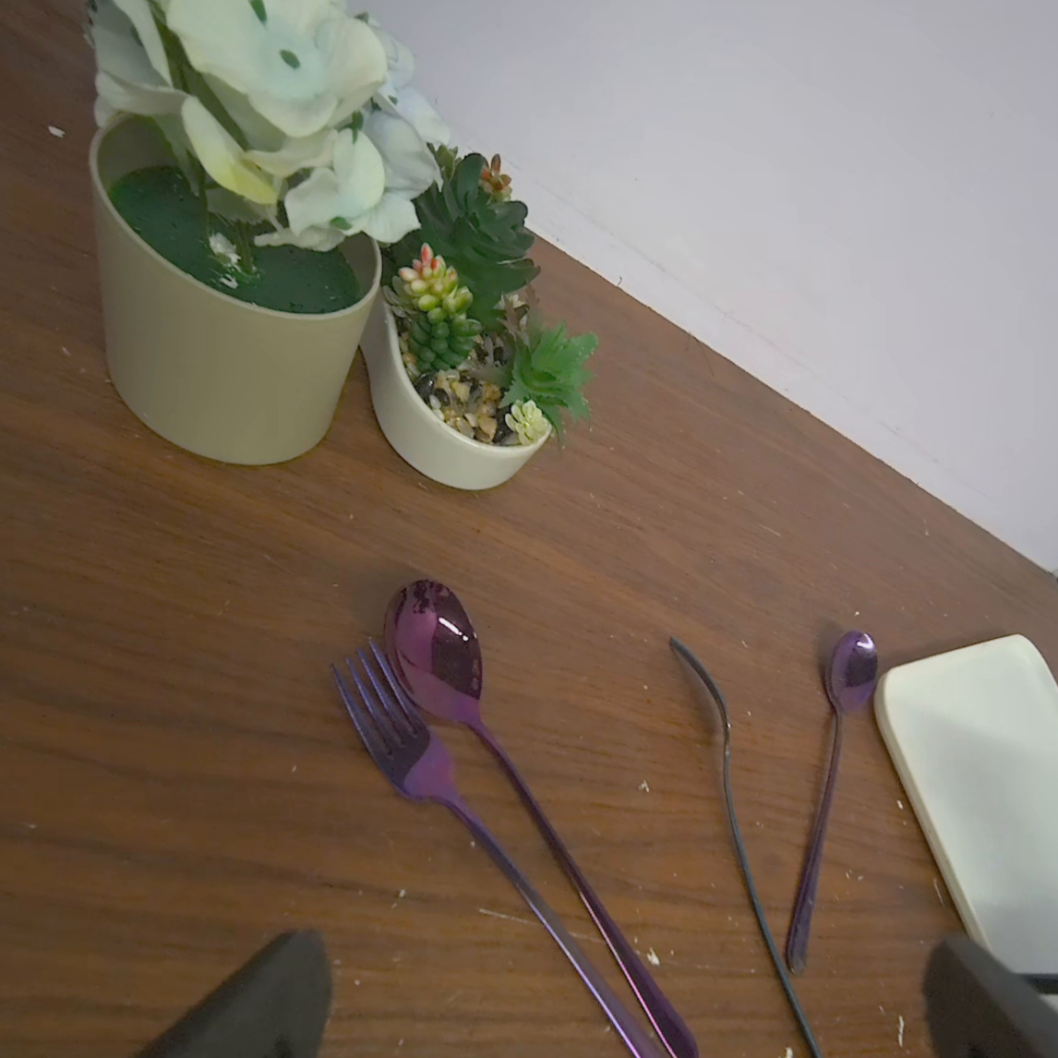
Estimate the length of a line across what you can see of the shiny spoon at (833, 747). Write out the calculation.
Actual size ≈ 21.1 cm
Edge pixels: (786, 961), (860, 631)
Apparent size = sqrt((860 - 786)^2 + (961 - 631)^2) = 338 px
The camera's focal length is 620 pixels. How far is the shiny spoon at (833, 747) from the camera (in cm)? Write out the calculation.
Depth = focal length * actual size / apparent size = 620 * 21.1 / 338 = 38.7 cm
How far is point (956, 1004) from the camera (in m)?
0.09
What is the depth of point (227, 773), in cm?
21.3
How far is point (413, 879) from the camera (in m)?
0.23
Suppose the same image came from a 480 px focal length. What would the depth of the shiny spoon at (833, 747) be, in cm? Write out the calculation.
Depth = focal length * actual size / apparent size = 480 * 21.1 / 338 = 30.0 cm
